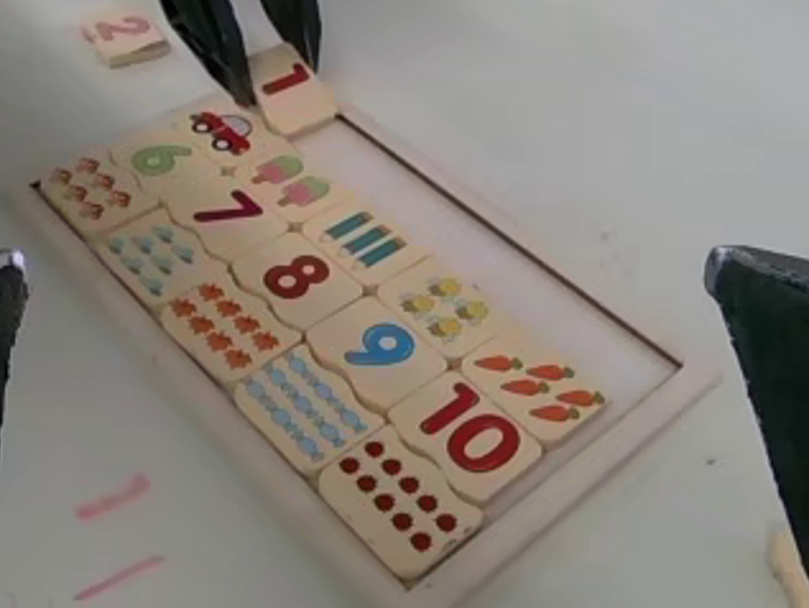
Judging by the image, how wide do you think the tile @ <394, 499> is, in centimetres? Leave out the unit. 3.5
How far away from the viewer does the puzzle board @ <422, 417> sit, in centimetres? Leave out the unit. 27.3
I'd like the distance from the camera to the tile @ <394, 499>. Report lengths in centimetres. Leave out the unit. 25.4
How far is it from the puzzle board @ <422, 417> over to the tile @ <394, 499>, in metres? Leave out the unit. 0.028
